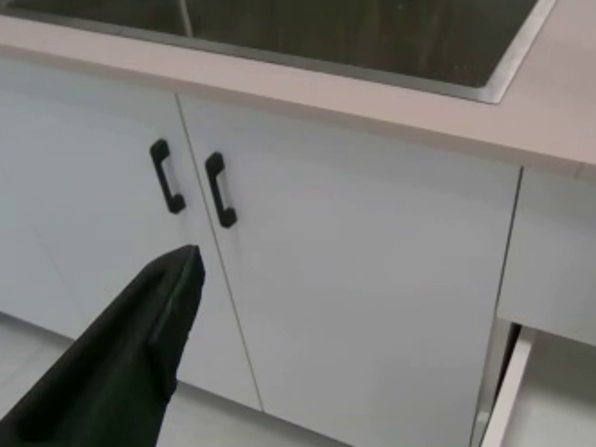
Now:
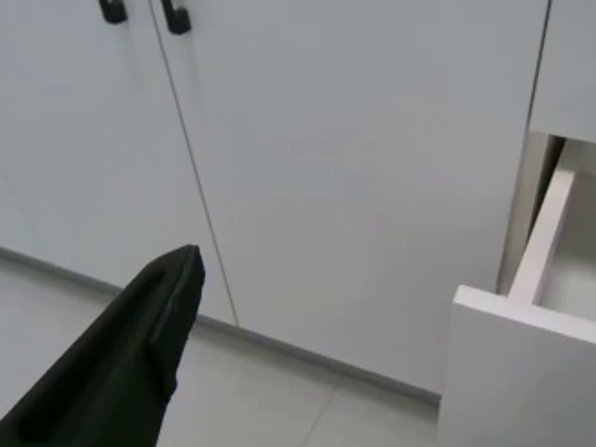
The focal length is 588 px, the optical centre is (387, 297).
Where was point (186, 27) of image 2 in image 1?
[233, 220]
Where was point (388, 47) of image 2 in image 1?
[390, 255]
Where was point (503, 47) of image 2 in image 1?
[476, 267]
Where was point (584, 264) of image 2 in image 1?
[544, 395]
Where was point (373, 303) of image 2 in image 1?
[377, 409]
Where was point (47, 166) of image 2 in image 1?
[106, 286]
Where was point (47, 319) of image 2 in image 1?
hidden
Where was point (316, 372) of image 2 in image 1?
[327, 445]
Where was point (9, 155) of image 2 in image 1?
[73, 274]
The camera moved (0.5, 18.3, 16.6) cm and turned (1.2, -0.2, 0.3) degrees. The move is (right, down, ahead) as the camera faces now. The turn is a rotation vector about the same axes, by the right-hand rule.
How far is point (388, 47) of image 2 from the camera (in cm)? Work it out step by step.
Same point in image 1: (390, 255)
Lens distortion: small
Without the rotation = (390, 255) rotated by (-1.2, 0.2, -0.3) degrees = (392, 267)
Shift in y = 267 - 47 = 220 px
Pixels from centre = 267 - 297 = -30 px
Depth = (focal length * move down - pixels from centre * move ahead) / shift = (588 * 18.3 - (-30) * 16.6) / 220 = (10760.4 - (-498)) / 220 = 11258.4 / 220 = 51.2 cm
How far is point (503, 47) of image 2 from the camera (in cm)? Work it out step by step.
Same point in image 1: (476, 267)
Lens distortion: small
Without the rotation = (476, 267) rotated by (-1.2, 0.2, -0.3) degrees = (478, 279)
Shift in y = 279 - 47 = 232 px
Pixels from centre = 279 - 297 = -18 px
Depth = (focal length * move down - pixels from centre * move ahead) / shift = (588 * 18.3 - (-18) * 16.6) / 232 = (10760.4 - (-298.8)) / 232 = 11059.2 / 232 = 47.7 cm
